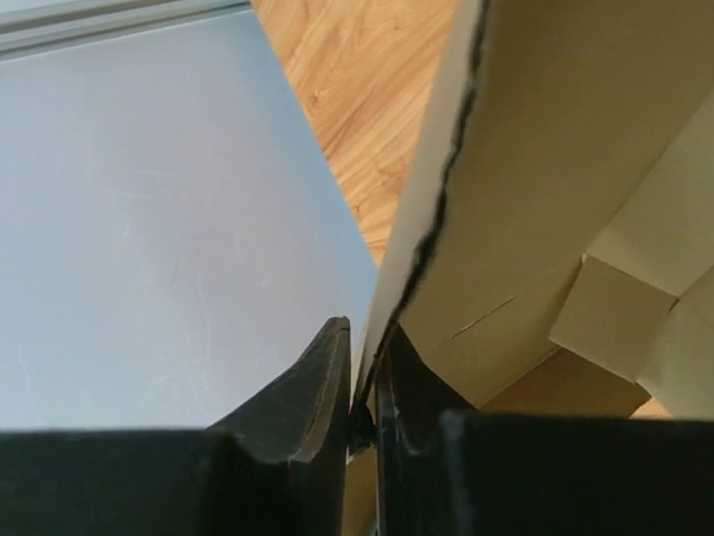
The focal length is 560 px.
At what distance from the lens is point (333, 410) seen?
0.090 metres

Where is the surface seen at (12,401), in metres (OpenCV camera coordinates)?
(-0.312, 0.121, 0.503)

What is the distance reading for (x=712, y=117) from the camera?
21.8 centimetres

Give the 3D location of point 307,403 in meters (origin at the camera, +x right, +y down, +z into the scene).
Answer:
(-0.008, 0.022, 0.089)

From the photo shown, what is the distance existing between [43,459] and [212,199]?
1.956 ft

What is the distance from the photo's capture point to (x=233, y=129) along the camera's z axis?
0.629 metres

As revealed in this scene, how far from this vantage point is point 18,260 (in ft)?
1.717

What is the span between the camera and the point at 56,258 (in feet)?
1.760

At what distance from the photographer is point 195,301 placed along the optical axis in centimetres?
58.2

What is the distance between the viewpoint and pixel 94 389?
53.2 cm

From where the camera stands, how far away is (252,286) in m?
0.609

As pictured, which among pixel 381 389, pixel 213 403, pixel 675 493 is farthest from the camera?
pixel 213 403

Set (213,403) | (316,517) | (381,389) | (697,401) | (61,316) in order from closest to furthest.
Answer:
(316,517)
(381,389)
(697,401)
(61,316)
(213,403)

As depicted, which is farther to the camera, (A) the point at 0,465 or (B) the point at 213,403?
(B) the point at 213,403

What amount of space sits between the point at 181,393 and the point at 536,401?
0.390 metres

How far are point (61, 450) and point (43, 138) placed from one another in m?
0.608

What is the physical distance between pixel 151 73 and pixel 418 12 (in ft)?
1.089

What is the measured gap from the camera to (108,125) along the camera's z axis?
57.6 cm

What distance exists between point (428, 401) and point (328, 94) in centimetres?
50.4

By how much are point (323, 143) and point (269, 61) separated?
14.2 centimetres

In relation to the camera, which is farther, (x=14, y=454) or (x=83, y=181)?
(x=83, y=181)

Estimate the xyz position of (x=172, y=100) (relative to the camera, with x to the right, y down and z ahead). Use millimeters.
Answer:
(-201, -182, 606)
